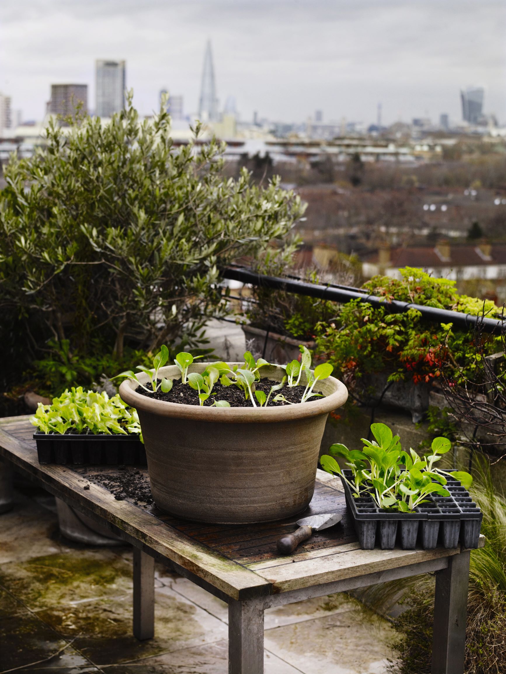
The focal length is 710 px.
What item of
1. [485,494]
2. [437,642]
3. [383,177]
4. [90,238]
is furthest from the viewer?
[383,177]

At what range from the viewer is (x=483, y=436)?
2.47 metres

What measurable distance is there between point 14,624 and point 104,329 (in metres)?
1.66

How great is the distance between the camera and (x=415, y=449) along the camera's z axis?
279 cm

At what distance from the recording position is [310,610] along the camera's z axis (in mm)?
2807

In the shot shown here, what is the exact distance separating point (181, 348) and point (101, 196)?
0.86 m

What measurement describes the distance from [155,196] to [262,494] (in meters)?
2.08

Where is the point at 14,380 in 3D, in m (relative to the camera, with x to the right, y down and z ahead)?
(-1.33, 0.24, 3.96)

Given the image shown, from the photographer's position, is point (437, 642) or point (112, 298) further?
point (112, 298)

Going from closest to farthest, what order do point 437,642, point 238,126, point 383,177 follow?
point 437,642
point 238,126
point 383,177

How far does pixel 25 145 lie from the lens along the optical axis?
12.6 feet

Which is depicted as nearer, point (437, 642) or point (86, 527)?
point (437, 642)

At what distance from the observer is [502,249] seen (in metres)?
11.5

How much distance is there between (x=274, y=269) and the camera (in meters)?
3.71

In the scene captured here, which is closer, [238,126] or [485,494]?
[485,494]

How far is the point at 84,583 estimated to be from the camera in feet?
9.84

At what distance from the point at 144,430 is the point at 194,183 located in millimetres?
2057

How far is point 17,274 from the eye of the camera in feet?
11.1

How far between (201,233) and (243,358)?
0.84 m

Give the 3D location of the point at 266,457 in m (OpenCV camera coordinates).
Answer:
(0.03, 0.26, 1.52)

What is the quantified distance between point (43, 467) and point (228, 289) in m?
1.87

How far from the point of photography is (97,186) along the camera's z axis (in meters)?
3.31

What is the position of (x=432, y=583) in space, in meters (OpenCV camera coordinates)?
(0.55, 0.75, 2.16)
